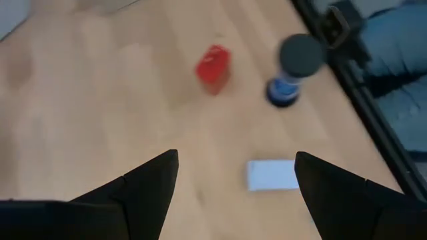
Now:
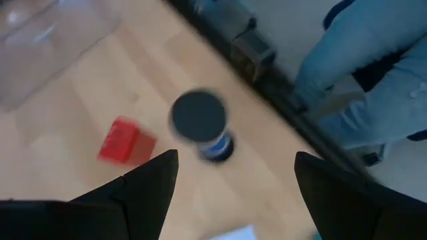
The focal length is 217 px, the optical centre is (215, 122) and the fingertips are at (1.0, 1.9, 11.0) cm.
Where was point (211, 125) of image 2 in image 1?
[310, 65]
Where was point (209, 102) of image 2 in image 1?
[313, 47]
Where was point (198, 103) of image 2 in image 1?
[304, 46]
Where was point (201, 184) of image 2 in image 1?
[261, 120]
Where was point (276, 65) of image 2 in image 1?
[360, 38]
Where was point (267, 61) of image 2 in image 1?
[354, 31]
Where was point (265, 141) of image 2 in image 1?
[324, 102]
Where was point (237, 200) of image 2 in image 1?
[288, 140]
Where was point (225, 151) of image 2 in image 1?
[287, 100]
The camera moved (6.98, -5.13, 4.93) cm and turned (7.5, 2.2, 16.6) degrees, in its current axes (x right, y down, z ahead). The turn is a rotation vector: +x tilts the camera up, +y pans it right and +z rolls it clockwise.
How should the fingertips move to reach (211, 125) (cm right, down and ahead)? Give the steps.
Match in image 1: (310, 65)
Lens distortion: small
Corrected for the turn = (310, 65) rotated by (-7.5, -2.2, -16.6) degrees = (282, 73)
Parallax in x = 282 - 211 = 71 px
Pixels from centre = 282 - 215 = 67 px
Depth = (focal length * move right - pixels from centre * move ahead) / parallax = (217 * 6.98 - 67 * 4.93) / 71 = (1514.66 - 330.31) / 71 = 1184.35 / 71 = 16.7 cm
Right of the camera = (x - centre x) * depth / focal length = (211 - 215) * 16.7 / 217 = -0.3 cm
Down from the camera = (y - centre y) * depth / focal length = (125 - 122) * 16.7 / 217 = 0.2 cm
Offset = (right, down, depth) - fingertips = (-0.3, 0.2, 16.7) - (1.0, 1.9, 11.0) = (-1.3, -1.7, 5.7) cm
Between the fingers? no
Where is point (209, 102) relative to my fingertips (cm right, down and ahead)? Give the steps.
Match in image 1: (313, 47)
Lens distortion: small
Corrected for the turn = (313, 47) rotated by (-7.5, -2.2, -16.6) degrees = (279, 56)
Parallax in x = 279 - 209 = 70 px
Pixels from centre = 279 - 215 = 64 px
Depth = (focal length * move right - pixels from centre * move ahead) / parallax = (217 * 6.98 - 64 * 4.93) / 70 = (1514.66 - 315.52) / 70 = 1199.14 / 70 = 17.1 cm
Right of the camera = (x - centre x) * depth / focal length = (209 - 215) * 17.1 / 217 = -0.5 cm
Down from the camera = (y - centre y) * depth / focal length = (102 - 122) * 17.1 / 217 = -1.6 cm
Offset = (right, down, depth) - fingertips = (-0.5, -1.6, 17.1) - (1.0, 1.9, 11.0) = (-1.5, -3.5, 6.1) cm
Between the fingers? no
